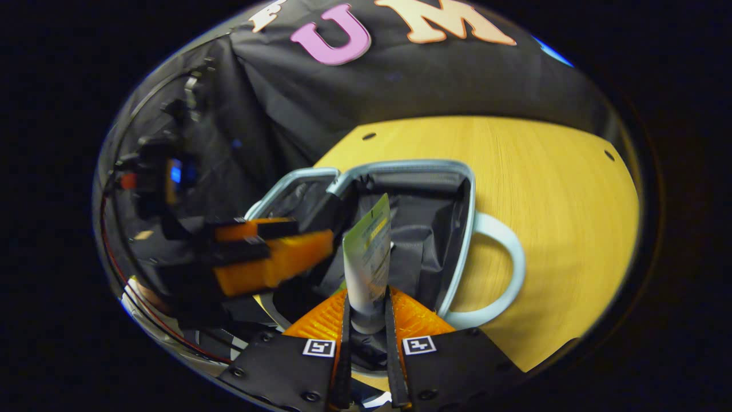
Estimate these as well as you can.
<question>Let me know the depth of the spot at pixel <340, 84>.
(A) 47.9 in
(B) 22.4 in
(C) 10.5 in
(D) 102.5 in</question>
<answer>B</answer>
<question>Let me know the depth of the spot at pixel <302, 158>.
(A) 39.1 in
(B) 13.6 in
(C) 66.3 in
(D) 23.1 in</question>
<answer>A</answer>
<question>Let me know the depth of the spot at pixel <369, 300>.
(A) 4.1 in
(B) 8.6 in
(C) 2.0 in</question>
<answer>A</answer>
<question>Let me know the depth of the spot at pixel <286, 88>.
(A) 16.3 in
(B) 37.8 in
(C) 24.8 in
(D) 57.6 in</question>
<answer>C</answer>
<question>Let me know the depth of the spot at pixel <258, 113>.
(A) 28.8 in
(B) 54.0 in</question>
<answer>A</answer>
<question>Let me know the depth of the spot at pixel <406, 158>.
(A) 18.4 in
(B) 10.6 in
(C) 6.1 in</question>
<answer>A</answer>
